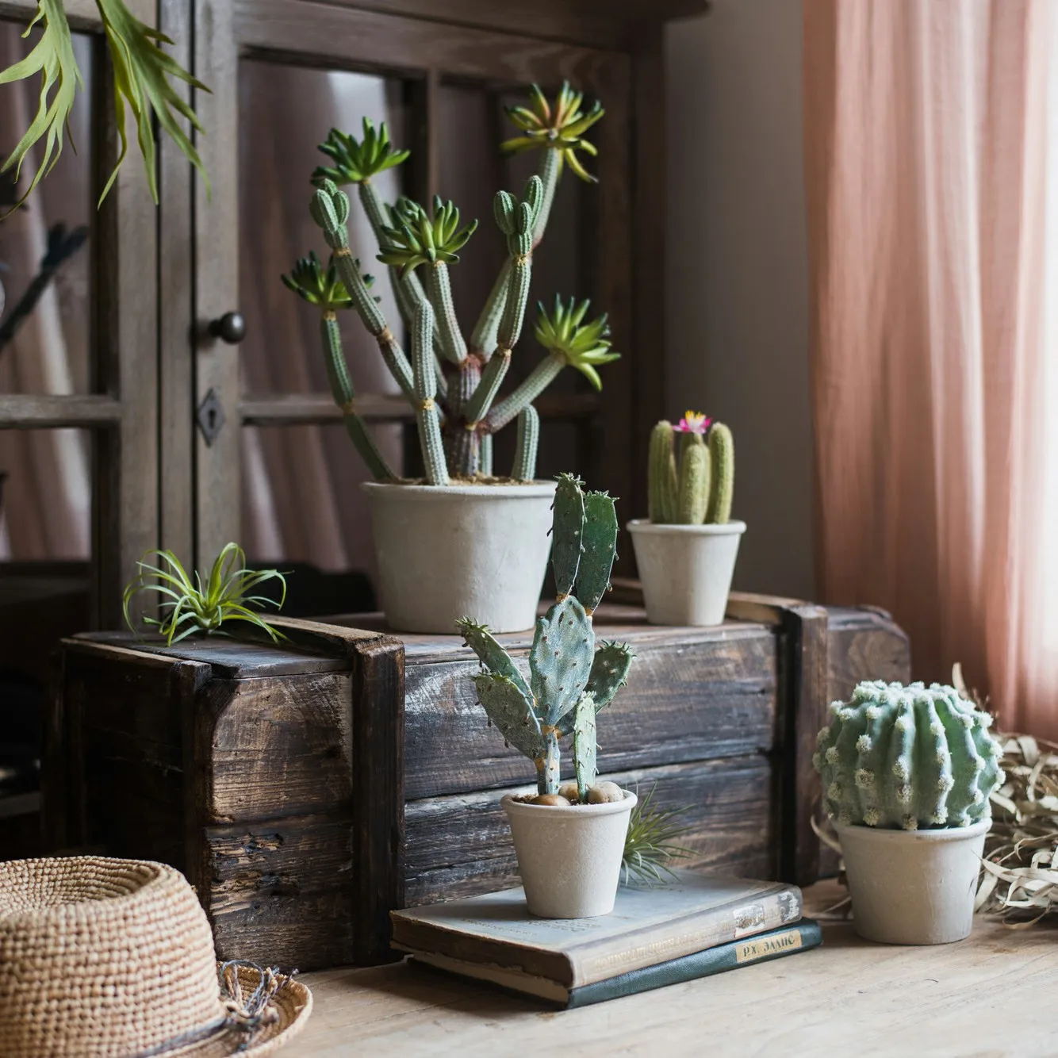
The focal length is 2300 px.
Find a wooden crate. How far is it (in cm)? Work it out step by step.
Location: (425, 767)
Edge pixels: (51, 799), (902, 678)
Span in pixels = √((902 − 51)² + (799 − 678)²) = 860 px
True span ≈ 51.3 cm
Depth = focal length × true span ÷ span in pixels = 2300 × 51.3 ÷ 860 = 137.2 cm
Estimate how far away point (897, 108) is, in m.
1.622
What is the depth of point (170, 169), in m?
1.525
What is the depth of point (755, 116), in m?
1.795
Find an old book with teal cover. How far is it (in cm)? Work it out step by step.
Location: (643, 975)
Edge pixels: (415, 960), (821, 941)
Span in pixels = √((821 − 415)² + (960 − 941)²) = 406 px
True span ≈ 23.3 cm
Depth = focal length × true span ÷ span in pixels = 2300 × 23.3 ÷ 406 = 132.0 cm
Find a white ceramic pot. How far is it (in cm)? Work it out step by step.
Location: (460, 553)
Edge pixels: (376, 553), (550, 551)
Span in pixels = √((550 − 376)² + (553 − 551)²) = 174 px
True span ≈ 10.9 cm
Depth = focal length × true span ÷ span in pixels = 2300 × 10.9 ÷ 174 = 144.1 cm
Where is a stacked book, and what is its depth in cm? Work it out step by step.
Location: (611, 941)
Edge pixels: (398, 950), (817, 925)
Span in pixels = √((817 − 398)² + (950 − 925)²) = 420 px
True span ≈ 24.1 cm
Depth = focal length × true span ÷ span in pixels = 2300 × 24.1 ÷ 420 = 132.0 cm
